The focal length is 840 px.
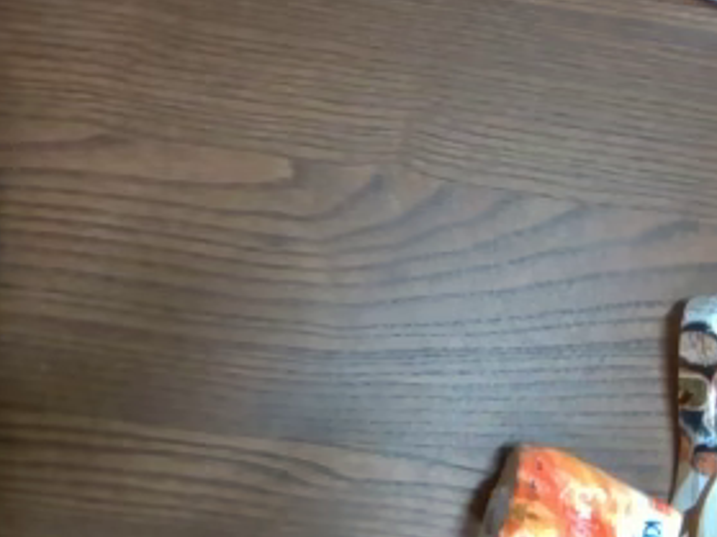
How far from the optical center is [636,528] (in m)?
0.332

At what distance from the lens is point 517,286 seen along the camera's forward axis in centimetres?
37.1

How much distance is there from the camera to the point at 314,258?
367mm

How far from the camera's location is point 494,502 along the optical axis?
332mm

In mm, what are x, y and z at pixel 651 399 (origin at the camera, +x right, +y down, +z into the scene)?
(131, 59, 367)

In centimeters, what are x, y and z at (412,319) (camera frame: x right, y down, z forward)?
(2.4, 2.3, 36.6)

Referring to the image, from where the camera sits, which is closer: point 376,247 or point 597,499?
point 597,499

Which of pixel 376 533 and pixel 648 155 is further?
pixel 648 155

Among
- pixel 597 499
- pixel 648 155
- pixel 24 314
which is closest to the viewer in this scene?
pixel 597 499

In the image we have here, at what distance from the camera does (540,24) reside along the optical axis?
393mm

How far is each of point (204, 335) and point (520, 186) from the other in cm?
15.5

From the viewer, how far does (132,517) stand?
0.344m

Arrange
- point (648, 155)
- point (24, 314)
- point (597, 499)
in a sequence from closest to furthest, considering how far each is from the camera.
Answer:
1. point (597, 499)
2. point (24, 314)
3. point (648, 155)

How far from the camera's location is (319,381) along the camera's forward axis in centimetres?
35.8

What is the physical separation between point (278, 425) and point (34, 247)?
129mm

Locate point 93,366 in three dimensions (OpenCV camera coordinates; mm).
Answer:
(-112, 42, 353)

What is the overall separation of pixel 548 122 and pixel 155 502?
241 millimetres

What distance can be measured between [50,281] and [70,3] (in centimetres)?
12.3

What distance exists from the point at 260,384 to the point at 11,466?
109 millimetres

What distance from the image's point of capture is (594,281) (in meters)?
0.374

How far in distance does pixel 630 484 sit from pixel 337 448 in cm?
13.1

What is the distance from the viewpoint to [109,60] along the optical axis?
376 millimetres

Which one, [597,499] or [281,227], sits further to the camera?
[281,227]
